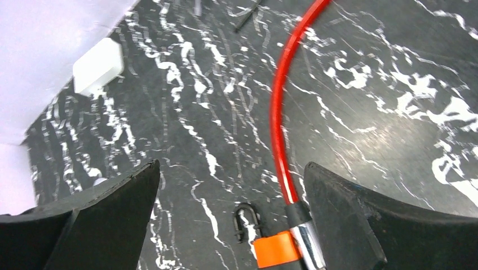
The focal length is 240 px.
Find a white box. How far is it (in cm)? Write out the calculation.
Position in the image: (98, 64)
Edge pixels: (74, 91), (121, 45)
Size in pixels = sqrt((121 - 74)^2 + (91 - 45)^2) = 66 px
True size: about 12.4 cm
Distance = focal length * true size / size in pixels = 240 * 12.4 / 66 = 45.1 cm
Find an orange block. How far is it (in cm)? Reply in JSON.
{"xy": [275, 250], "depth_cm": 23.3}
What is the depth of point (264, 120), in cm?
28.7
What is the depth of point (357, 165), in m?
0.233
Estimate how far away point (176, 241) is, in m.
0.312
